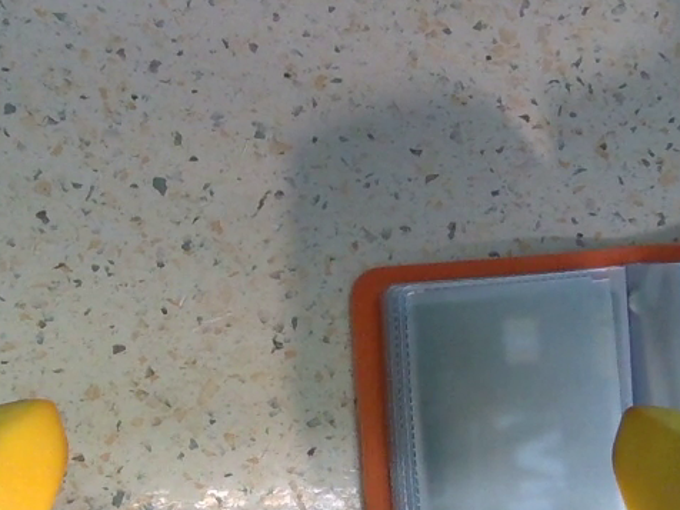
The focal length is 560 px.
left/right distance from the fingertips to the card holder at pixel (516, 419)
A rough figure will do. Tell me briefly.
Answer: Something like 42 mm to the right.
how far ahead along the gripper direction is the card holder at pixel (516, 419)
A rough figure will do. Tell me briefly.
Answer: Something like 30 mm.
